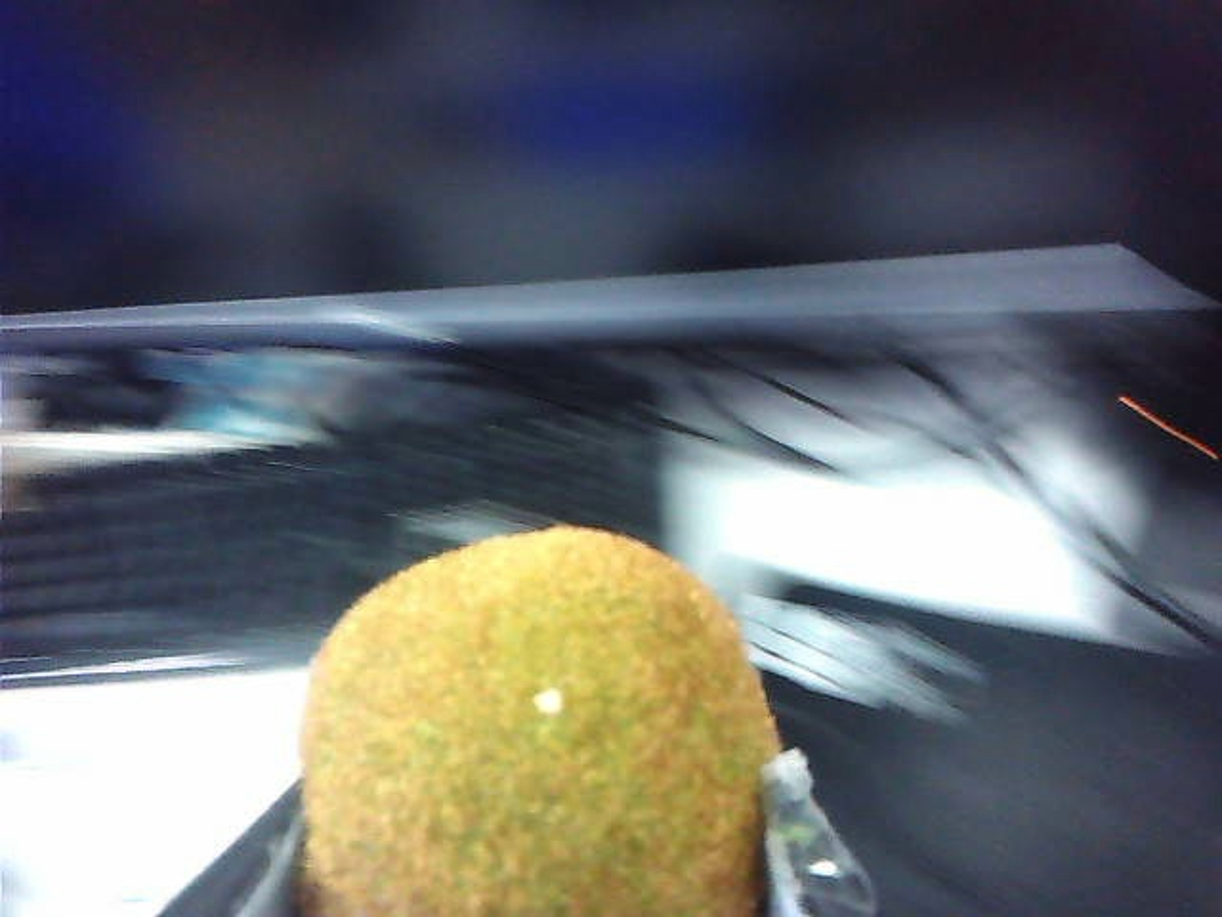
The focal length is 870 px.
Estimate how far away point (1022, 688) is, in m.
0.37
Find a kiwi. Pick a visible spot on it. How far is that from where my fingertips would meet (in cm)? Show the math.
Where the fingertips would meet: pixel (540, 794), depth ≈ 9.6 cm
Kiwi: pixel (539, 736), depth ≈ 8.3 cm
Ahead = object depth − fingertip depth = 8.3 − 9.6 = -1.3 cm
Right of the fingertips ≈ 0.1 cm
Down from the fingertips ≈ -1.0 cm
Total distance = √(ahead² + right² + down²) = √((-1.3)² + 0.1² + (-1.0)²) = 1.6 cm
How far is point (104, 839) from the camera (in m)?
0.41
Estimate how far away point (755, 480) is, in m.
0.47
